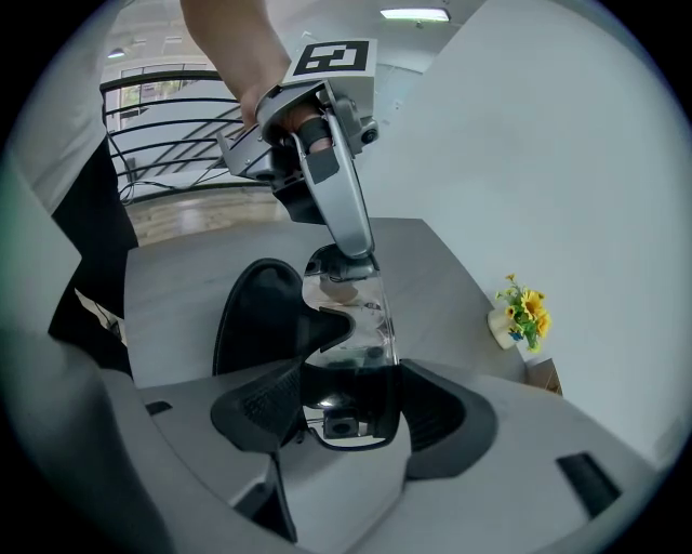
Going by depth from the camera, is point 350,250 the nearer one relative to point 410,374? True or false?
False.
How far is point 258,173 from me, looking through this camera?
118 millimetres.
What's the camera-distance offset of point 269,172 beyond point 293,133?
25 millimetres.
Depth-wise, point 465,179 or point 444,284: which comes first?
Point 444,284.
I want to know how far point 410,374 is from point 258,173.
184 millimetres.
